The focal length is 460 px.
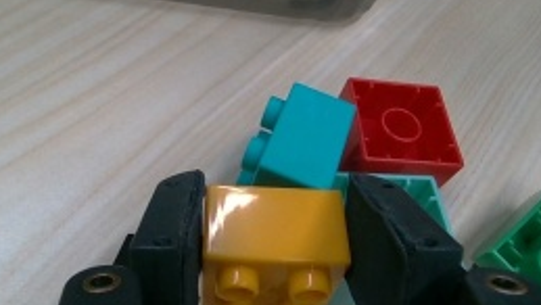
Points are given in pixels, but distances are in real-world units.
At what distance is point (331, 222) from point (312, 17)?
12.0 cm

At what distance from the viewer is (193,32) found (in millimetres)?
180

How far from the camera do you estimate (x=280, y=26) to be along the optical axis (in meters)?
0.193

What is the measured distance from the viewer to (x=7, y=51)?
15.5 centimetres

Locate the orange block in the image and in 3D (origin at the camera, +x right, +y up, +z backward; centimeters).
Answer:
(274, 251), at (0.1, -1.9, -8.7)

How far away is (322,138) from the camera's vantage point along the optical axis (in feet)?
0.348

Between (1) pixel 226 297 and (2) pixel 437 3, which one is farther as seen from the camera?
(2) pixel 437 3

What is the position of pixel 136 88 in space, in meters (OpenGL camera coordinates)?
(-0.047, 0.022, -0.158)

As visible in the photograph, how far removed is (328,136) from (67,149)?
83mm

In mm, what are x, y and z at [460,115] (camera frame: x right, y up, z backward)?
(74, 14, -186)

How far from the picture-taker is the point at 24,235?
121 mm

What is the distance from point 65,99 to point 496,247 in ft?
0.452

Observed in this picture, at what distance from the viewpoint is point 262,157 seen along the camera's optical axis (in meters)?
0.100

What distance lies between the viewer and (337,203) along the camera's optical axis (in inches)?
3.80

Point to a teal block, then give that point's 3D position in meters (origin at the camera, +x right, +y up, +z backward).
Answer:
(306, 134), at (0.008, 0.004, -0.105)

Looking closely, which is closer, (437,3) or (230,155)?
(230,155)

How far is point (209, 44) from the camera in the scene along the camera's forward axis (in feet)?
0.585

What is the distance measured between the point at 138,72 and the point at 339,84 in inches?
3.00

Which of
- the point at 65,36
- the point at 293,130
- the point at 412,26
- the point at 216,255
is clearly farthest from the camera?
the point at 412,26
